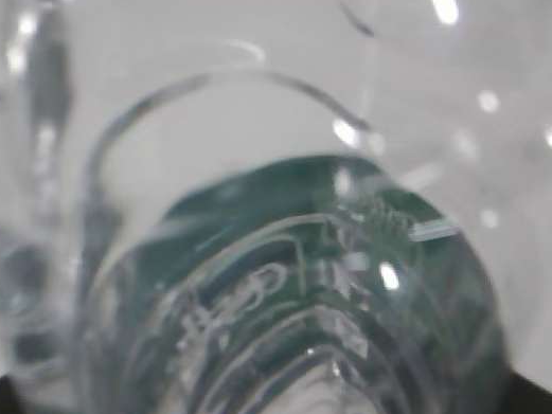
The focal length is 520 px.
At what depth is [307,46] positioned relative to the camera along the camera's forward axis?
0.325m

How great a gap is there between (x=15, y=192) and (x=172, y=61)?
105mm

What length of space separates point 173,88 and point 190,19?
0.042 metres

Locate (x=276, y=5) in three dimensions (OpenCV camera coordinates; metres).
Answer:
(0.000, -0.125, 0.320)

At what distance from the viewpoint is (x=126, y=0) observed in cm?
27.1

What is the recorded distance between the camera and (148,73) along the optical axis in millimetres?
271

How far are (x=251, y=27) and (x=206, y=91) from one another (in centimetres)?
7.2

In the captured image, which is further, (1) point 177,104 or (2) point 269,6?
(2) point 269,6

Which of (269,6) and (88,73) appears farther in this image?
(269,6)

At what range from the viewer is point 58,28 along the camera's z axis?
0.866 ft

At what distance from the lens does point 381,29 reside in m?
0.335

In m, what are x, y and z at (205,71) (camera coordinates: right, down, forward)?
(-0.038, -0.072, 0.274)

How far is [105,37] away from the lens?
10.61 inches

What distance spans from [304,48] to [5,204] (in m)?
0.195

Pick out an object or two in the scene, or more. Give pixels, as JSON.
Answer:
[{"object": "bottle", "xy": [277, 316]}]

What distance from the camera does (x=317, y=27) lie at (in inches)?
12.84

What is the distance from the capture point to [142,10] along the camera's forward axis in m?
0.274
